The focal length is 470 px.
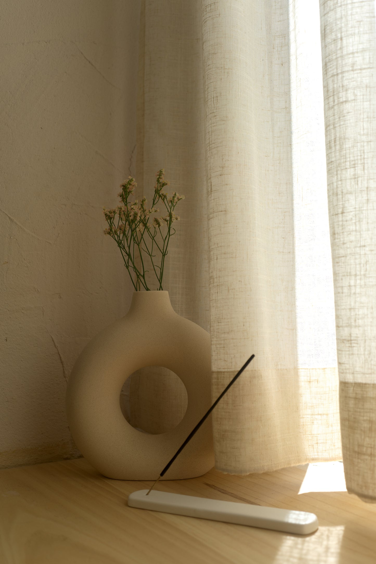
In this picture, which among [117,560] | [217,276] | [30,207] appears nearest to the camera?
[117,560]

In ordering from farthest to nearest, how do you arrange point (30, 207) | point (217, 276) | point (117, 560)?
point (30, 207) > point (217, 276) > point (117, 560)

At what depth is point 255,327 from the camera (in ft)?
2.39

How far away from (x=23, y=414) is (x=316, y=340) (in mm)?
560

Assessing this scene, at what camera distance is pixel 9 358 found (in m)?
0.89

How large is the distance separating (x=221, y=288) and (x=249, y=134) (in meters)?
0.25

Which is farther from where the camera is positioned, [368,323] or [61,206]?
[61,206]

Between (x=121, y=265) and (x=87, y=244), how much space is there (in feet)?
0.30

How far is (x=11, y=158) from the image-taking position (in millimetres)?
915

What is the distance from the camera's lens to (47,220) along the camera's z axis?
0.95 m

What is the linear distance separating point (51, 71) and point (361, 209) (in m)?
0.70

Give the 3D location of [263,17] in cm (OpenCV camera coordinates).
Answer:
(13, -46, 83)

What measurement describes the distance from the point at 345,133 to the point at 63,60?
65 cm

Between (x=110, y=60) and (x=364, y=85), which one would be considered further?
(x=110, y=60)

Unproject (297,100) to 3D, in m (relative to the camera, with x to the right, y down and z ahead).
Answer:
(0.18, -0.30, 0.79)

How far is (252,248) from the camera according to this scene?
0.75 metres

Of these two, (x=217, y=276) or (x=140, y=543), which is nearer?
(x=140, y=543)

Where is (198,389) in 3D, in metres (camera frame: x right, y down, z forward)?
(0.02, 0.18, 0.78)

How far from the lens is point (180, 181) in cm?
99

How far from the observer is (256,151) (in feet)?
2.60

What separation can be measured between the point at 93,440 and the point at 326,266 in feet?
1.53

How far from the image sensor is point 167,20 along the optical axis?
39.4 inches

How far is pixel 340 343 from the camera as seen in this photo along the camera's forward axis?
61 centimetres
